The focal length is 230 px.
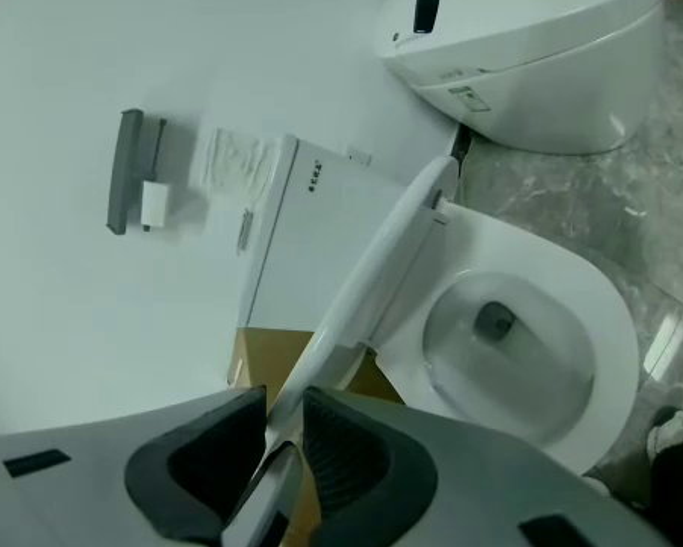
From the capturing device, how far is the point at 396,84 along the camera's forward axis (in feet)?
1.951

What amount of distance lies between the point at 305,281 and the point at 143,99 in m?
0.588

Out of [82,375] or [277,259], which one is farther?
[82,375]

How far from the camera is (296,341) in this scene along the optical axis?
2.408 feet

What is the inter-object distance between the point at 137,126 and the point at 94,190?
228 millimetres

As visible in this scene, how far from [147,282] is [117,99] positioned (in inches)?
20.12

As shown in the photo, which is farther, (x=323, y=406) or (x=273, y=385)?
(x=273, y=385)

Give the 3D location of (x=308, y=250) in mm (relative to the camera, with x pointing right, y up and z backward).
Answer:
(-57, 40, -395)

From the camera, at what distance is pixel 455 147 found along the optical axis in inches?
30.77

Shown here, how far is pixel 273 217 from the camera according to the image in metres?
0.344

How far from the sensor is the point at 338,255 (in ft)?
1.390

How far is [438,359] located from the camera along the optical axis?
1.242ft

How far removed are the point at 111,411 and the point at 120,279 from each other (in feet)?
2.411

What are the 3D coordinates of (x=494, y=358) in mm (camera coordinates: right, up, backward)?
(233, -122, -315)

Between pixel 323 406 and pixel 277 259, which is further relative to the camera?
pixel 277 259

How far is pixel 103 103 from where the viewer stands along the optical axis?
28.3cm

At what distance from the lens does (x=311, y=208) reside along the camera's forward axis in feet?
1.195
